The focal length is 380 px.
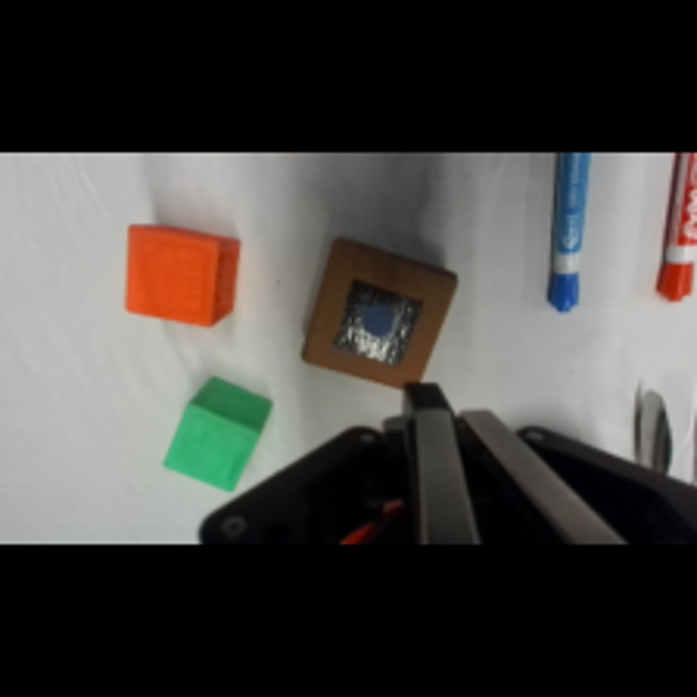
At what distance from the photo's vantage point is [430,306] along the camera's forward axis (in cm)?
26.3

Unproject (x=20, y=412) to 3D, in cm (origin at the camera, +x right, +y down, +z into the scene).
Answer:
(-28.4, 5.1, 32.4)

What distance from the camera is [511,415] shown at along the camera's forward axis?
328mm

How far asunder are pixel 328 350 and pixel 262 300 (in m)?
0.07

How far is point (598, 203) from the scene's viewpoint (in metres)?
0.28

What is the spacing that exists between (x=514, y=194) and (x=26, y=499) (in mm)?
498

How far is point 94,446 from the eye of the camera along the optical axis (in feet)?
1.10

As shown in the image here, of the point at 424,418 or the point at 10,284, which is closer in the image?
the point at 424,418

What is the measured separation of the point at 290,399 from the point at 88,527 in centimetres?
23.9

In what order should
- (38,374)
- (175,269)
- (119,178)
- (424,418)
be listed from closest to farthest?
(424,418), (175,269), (119,178), (38,374)

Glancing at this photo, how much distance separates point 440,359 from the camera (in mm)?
313

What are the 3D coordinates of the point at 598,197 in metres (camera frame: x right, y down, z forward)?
(0.184, -0.115, 0.278)

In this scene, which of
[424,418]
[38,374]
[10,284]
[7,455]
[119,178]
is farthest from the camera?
[7,455]

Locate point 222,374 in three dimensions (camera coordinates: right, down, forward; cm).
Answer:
(-10.7, 1.8, 31.6)

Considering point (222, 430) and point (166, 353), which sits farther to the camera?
point (166, 353)

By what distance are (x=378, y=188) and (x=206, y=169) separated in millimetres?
124

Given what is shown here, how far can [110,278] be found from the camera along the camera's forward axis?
292mm

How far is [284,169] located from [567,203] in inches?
8.00

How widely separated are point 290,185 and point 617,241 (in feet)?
0.82

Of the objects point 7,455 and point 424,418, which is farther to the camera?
point 7,455

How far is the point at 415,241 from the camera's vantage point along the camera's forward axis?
0.29m

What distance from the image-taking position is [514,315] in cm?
30.2

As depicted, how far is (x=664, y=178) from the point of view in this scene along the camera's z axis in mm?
274
